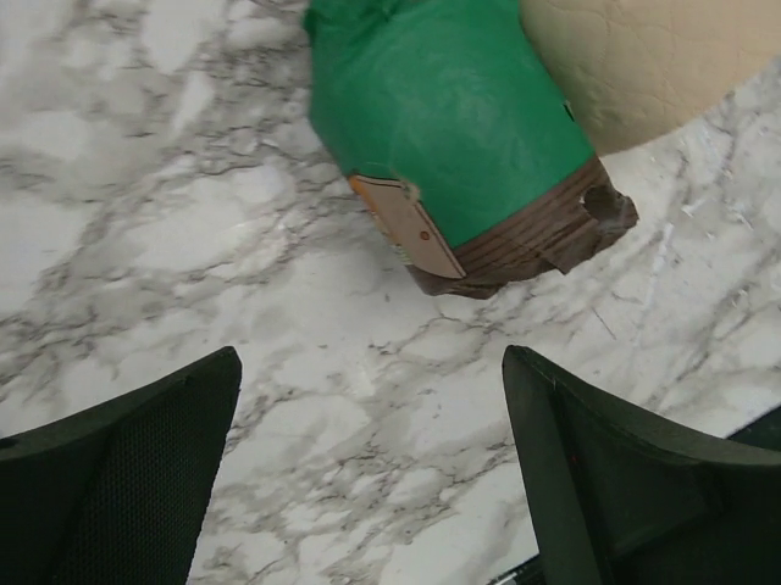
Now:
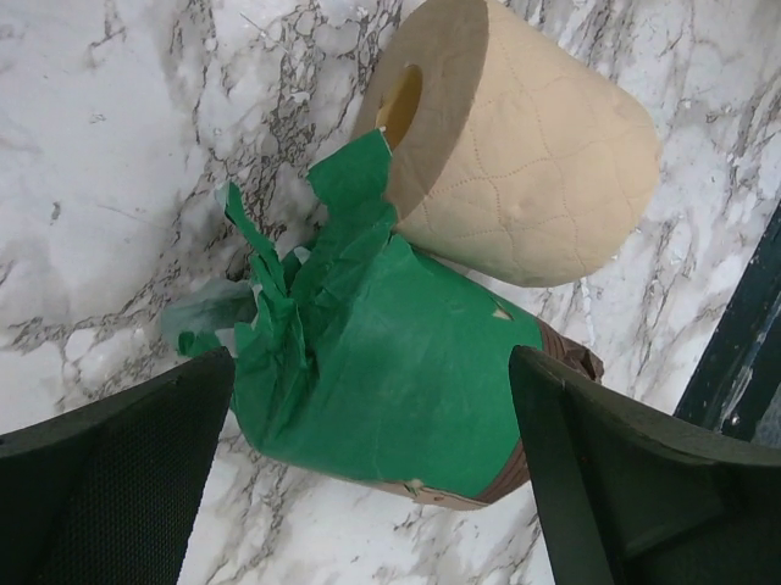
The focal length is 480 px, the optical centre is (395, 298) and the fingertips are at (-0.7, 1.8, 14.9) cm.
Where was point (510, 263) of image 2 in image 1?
[597, 79]
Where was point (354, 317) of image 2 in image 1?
out of view
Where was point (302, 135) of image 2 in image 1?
out of view
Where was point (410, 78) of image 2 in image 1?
out of view
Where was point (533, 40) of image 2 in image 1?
out of view
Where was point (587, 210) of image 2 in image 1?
[691, 36]
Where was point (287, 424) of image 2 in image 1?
[346, 61]
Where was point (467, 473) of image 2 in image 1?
[462, 210]
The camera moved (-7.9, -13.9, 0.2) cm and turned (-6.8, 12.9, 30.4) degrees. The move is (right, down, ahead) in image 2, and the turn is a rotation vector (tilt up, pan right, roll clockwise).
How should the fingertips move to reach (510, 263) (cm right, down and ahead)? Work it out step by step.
Match in image 1: (597, 79)
Lens distortion: small
Without the rotation = (597, 79) rotated by (6.8, -12.9, -30.4) degrees = (339, -30)
Disparity in y = -30 − 263 = -293 px
Pixels from centre = -30 − 298 = -328 px
Depth = (focal length × move down − pixels from centre × move ahead) ÷ disparity = (480 × (-13.9) − (-328) × 0.2) ÷ (-293) = (-6672 − (-65.6)) ÷ (-293) = -6606.4 ÷ (-293) = 22.5 cm
Right of the camera = (x − centre x) × depth ÷ focal length = (510 − 395) × 22.5 ÷ 480 = 5.4 cm
Down from the camera = (y − centre y) × depth ÷ focal length = (263 − 298) × 22.5 ÷ 480 = -1.6 cm
From the fingertips = (right, down, depth) − fingertips = (5.4, -1.6, 22.5) − (-0.7, 1.8, 14.9) = (6.1, -3.4, 7.6) cm
Would closing now pinch that exact spot? no
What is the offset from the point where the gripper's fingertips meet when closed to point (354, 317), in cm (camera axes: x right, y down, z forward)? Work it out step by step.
Match in image 1: out of view, so can't triangulate
Estimated depth ≈ 17.7 cm
Right of the camera = (x − centre x) × depth ÷ focal length = (354 − 395) × 17.7 ÷ 480 = -1.5 cm
Down from the camera = (y − centre y) × depth ÷ focal length = (317 − 298) × 17.7 ÷ 480 = 0.7 cm
From the fingertips = (right, down, depth) − fingertips = (-1.5, 0.7, 17.7) − (-0.7, 1.8, 14.9) = (-0.8, -1.1, 2.8) cm
Would closing now pinch that exact spot? no
